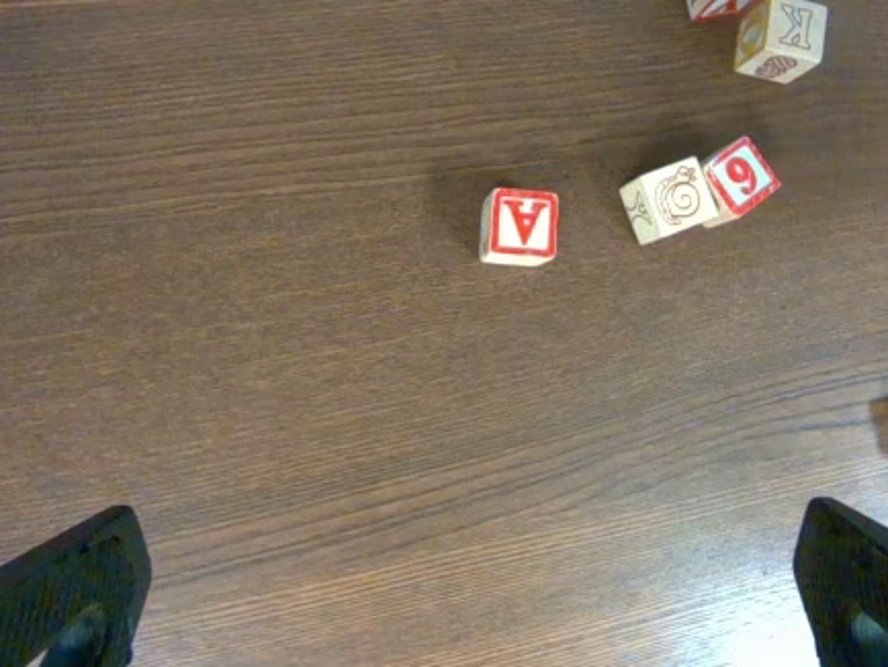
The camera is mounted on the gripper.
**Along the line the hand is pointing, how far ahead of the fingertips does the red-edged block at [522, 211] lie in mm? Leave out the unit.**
212

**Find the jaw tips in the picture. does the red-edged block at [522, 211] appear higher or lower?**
higher

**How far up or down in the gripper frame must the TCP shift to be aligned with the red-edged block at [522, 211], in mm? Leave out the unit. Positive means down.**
21

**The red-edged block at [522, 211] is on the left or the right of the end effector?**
right

